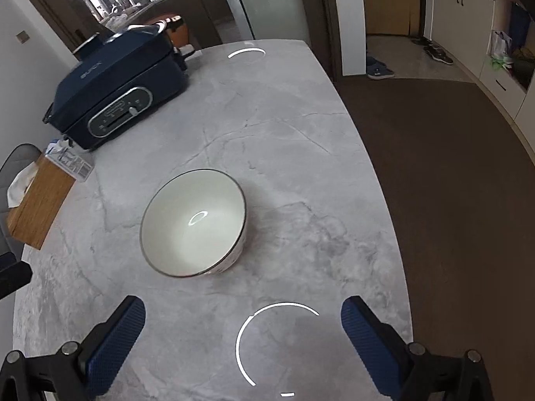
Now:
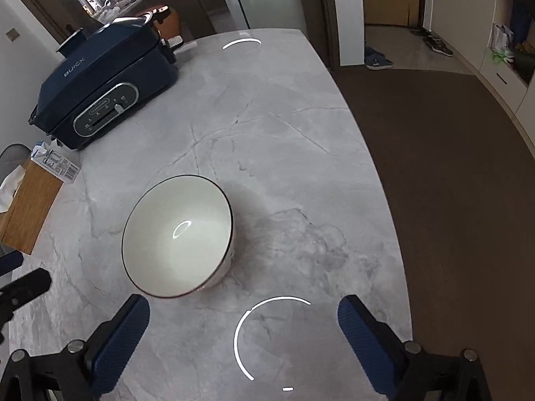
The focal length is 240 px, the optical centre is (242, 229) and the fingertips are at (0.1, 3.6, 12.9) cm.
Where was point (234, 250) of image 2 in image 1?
[246, 237]
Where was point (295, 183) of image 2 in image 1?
[300, 180]
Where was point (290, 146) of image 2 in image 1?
[296, 147]
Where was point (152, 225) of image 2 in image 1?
[170, 213]
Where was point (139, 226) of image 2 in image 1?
[158, 214]
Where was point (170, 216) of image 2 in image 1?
[187, 206]
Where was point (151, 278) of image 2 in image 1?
[169, 259]
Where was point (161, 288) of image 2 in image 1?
[177, 270]
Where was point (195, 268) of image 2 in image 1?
[210, 252]
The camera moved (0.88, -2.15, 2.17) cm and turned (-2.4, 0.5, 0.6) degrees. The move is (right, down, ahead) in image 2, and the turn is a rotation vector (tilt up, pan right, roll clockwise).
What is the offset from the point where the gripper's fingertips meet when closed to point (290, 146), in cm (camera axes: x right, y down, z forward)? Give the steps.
Same point in image 1: (296, 147)
Lens distortion: small
Corrected for the turn = (296, 147) rotated by (2.4, -0.5, -0.6) degrees = (294, 135)
Parallax in y = 135 - 146 = -11 px
Pixels from centre = 135 - 229 = -94 px
Depth = (focal length * move down - pixels from centre * move ahead) / parallax = (240 * (-2.15) - (-94) * 2.17) / (-11) = (-516 - (-203.98)) / (-11) = -312.02 / (-11) = 28.4 cm
Right of the camera ≈ 6.1 cm
Down from the camera ≈ -10.4 cm
From the fingertips = (right, down, depth) - fingertips = (6.1, -10.4, 28.4) - (0.1, 3.6, 12.9) = (6.0, -14.0, 15.5) cm
Between the fingers? no
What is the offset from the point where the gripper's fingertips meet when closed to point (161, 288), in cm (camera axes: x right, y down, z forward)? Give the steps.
Same point in image 1: (177, 270)
Lens distortion: small
Corrected for the turn = (177, 270) rotated by (2.4, -0.5, -0.6) degrees = (176, 260)
Parallax in y = 260 - 288 = -28 px
Pixels from centre = 260 - 229 = 31 px
Depth = (focal length * move down - pixels from centre * move ahead) / parallax = (240 * (-2.15) - 31 * 2.17) / (-28) = (-516 - 67.27) / (-28) = -583.27 / (-28) = 20.8 cm
Right of the camera ≈ -7.5 cm
Down from the camera ≈ 5.4 cm
From the fingertips = (right, down, depth) - fingertips = (-7.5, 5.4, 20.8) - (0.1, 3.6, 12.9) = (-7.6, 1.8, 7.9) cm
Between the fingers? no
